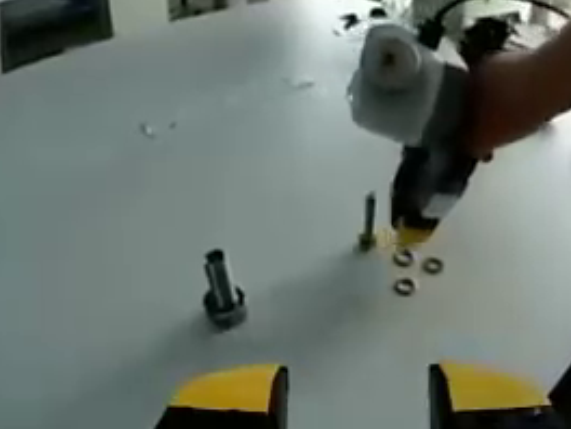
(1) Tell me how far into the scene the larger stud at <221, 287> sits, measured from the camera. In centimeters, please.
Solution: 34.3 centimeters.
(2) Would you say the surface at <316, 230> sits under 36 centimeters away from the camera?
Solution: No.
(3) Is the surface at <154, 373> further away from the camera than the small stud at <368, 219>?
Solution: No.
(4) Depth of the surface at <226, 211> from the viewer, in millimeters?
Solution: 480 millimeters.
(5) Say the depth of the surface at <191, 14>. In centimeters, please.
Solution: 377.5 centimeters.
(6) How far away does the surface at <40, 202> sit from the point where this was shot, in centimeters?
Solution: 51.0 centimeters.
